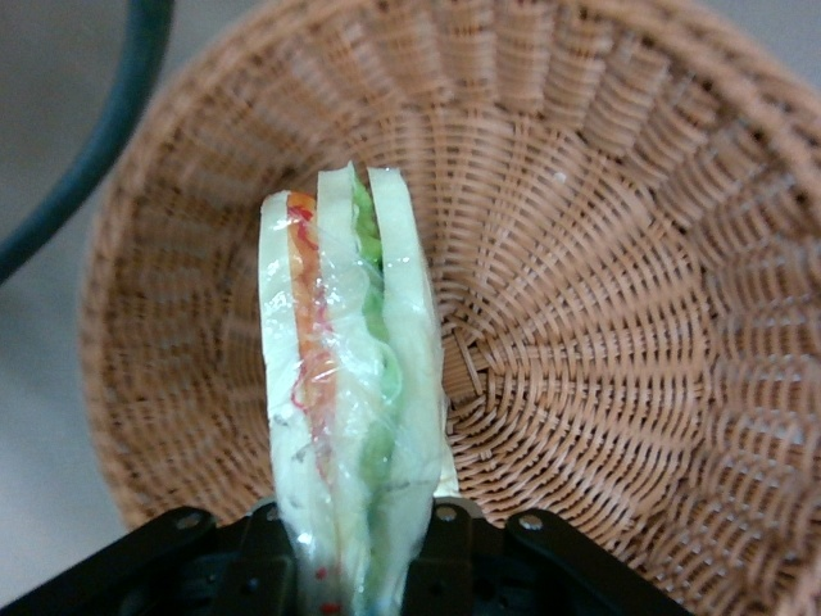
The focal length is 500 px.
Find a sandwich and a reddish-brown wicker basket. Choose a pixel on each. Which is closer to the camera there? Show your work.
Sandwich: at (348, 384), depth ≈ 11.4 cm
Reddish-brown wicker basket: at (604, 297), depth ≈ 19.6 cm
Comparison: 11.4 < 19.6
Closer to the camera: sandwich
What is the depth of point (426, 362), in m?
0.121
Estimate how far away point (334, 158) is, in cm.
21.2
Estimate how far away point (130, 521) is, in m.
0.213
